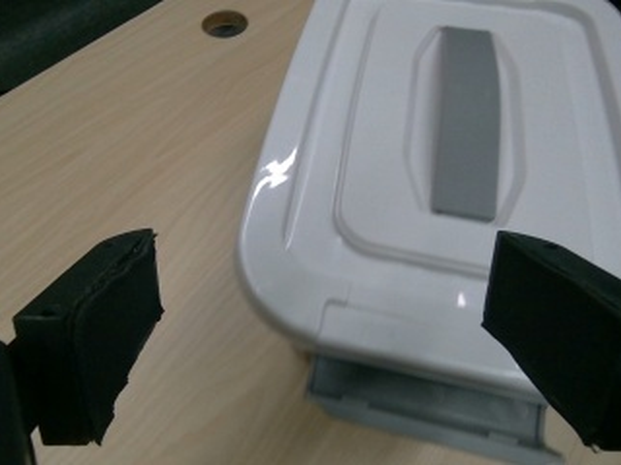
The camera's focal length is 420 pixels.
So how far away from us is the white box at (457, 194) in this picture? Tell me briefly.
Estimated at 7.4 in.

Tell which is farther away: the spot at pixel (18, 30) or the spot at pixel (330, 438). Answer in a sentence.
The spot at pixel (18, 30) is further away.

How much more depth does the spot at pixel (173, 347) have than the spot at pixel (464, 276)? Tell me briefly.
3.9 in behind.

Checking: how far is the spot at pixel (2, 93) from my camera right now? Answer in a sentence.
That's 49.8 in.

